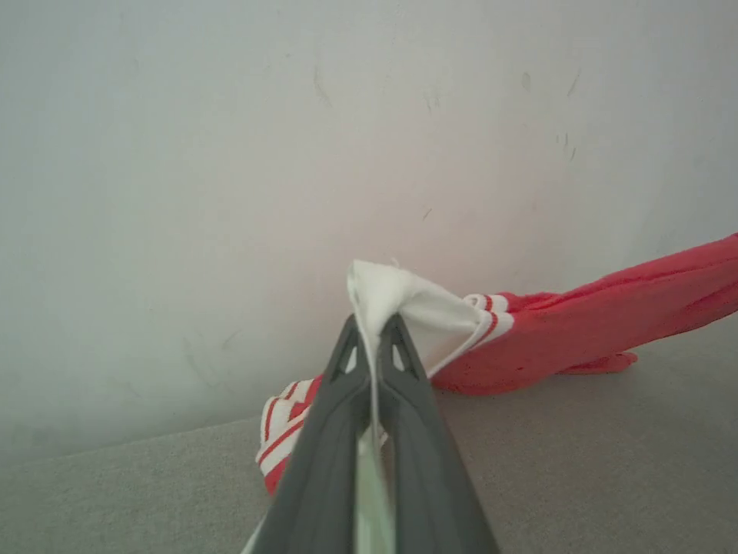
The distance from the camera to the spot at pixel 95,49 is 23.6 cm.
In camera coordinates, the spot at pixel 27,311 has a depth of 30.8 cm.
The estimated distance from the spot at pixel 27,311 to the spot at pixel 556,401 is 44.6 cm.
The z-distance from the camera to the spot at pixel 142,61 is 24.7 cm.
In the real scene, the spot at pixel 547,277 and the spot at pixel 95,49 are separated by 49.4 cm, point to point.
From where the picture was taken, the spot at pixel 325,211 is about 34.1 cm away.
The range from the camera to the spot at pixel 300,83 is 28.2 cm.
